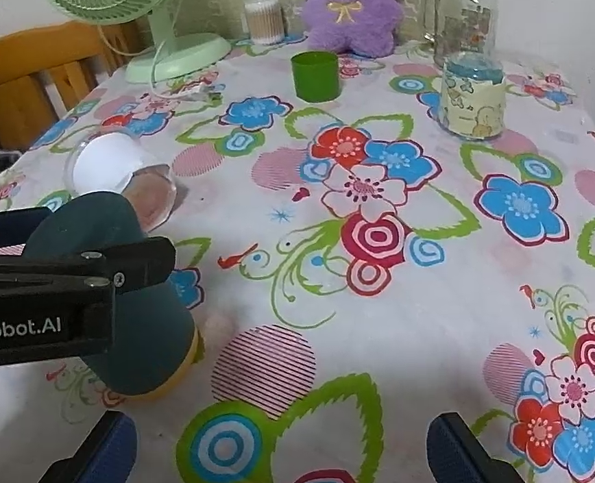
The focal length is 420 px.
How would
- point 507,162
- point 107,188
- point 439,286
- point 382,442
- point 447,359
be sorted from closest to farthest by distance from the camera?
point 382,442, point 447,359, point 439,286, point 107,188, point 507,162

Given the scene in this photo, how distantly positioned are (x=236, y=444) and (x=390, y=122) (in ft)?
1.098

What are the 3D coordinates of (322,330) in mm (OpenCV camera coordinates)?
(15, 52, 243)

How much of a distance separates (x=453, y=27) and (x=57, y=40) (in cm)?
73.4

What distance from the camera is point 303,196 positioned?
33.1 centimetres

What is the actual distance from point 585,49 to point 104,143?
68.7 cm

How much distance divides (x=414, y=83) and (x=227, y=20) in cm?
37.2

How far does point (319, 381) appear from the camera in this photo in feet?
0.721

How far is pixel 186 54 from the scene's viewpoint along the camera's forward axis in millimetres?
590

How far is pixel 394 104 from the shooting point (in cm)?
43.8

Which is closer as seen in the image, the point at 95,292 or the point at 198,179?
the point at 95,292

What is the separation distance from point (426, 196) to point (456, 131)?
10.4cm

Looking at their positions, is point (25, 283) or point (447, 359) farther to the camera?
point (447, 359)

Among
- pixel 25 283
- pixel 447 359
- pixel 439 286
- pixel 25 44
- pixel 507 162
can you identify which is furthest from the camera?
pixel 25 44

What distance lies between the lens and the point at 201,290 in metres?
0.275

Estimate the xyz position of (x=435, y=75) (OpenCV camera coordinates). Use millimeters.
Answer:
(177, -219, 495)

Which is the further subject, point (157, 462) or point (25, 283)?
point (157, 462)

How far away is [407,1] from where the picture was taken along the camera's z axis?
1.858 feet

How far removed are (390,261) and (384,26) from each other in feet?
1.314

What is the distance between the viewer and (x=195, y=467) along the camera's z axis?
7.45 inches

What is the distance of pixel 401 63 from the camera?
52.7 cm

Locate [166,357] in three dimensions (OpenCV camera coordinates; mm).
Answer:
(-66, 57, 198)

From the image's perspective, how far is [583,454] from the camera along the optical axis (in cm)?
16.6
